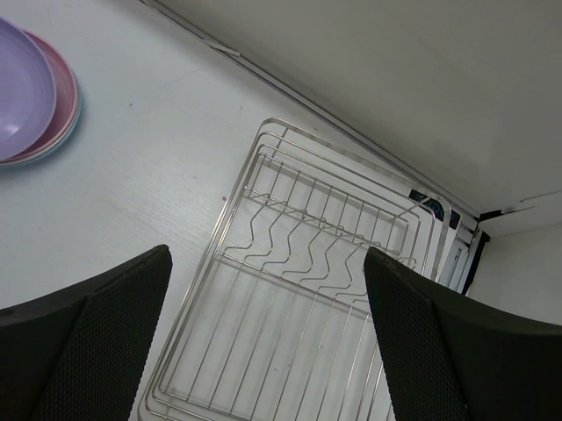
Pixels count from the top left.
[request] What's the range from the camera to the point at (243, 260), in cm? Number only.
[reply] 52.2
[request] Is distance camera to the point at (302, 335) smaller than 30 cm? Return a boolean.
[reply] false
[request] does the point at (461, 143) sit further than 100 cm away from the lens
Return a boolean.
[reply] false
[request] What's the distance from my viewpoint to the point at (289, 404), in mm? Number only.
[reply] 494
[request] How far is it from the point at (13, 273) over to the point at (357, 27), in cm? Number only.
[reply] 55.6
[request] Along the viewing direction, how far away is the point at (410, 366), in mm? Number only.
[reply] 97
